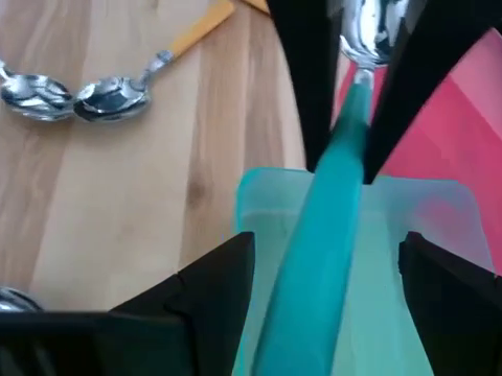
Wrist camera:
Prompt: Scanning the photo from the right edge inward, does the spoon at (113, 98) show up later than the teal handle at (303, 316)?
Response: yes

Prompt: From the wrist camera's view, on which side of the gripper, right or left, could another object sit while sharing the spoon at (113, 98)'s side?
Response: left

